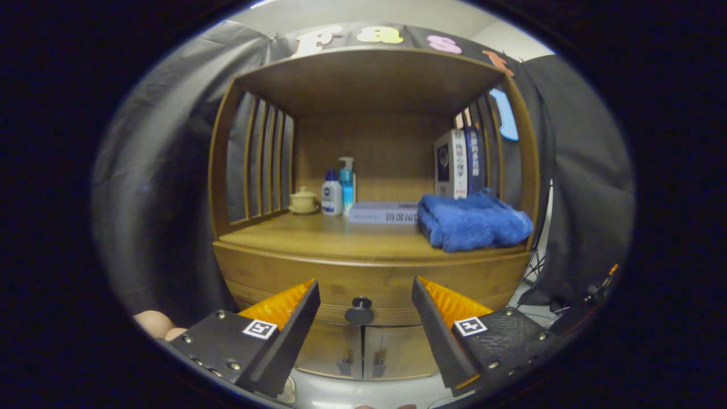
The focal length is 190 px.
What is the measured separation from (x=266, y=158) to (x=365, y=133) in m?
0.32

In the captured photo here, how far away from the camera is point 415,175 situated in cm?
56.6

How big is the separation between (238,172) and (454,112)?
827mm

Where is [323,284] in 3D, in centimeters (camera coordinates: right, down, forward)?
(-6.2, 11.7, 23.6)

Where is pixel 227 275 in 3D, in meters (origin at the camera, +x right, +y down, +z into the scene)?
(-0.260, 0.135, 0.249)

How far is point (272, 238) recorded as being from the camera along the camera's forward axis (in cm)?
29.2

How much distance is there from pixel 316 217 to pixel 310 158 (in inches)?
10.00

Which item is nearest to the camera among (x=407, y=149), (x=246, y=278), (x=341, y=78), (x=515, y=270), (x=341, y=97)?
(x=515, y=270)

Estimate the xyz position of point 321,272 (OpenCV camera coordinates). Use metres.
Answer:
(-0.064, 0.095, 0.234)

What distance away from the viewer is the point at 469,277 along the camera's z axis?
0.730 ft

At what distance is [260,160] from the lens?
384mm

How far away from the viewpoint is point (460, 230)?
0.22 metres

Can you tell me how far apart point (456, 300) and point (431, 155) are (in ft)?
1.80

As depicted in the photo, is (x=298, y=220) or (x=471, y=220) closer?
(x=471, y=220)

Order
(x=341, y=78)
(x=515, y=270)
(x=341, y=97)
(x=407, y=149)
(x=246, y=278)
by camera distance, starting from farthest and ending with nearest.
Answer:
(x=407, y=149) > (x=341, y=97) > (x=341, y=78) > (x=246, y=278) > (x=515, y=270)

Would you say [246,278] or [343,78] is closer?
[246,278]

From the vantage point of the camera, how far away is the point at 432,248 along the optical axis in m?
0.26

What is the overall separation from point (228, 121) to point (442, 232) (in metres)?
0.45

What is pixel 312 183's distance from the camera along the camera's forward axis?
1.949ft

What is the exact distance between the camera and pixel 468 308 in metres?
0.09

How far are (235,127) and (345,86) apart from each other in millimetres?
544

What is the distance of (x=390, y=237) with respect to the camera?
12.43 inches

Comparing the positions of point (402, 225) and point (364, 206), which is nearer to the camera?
point (402, 225)
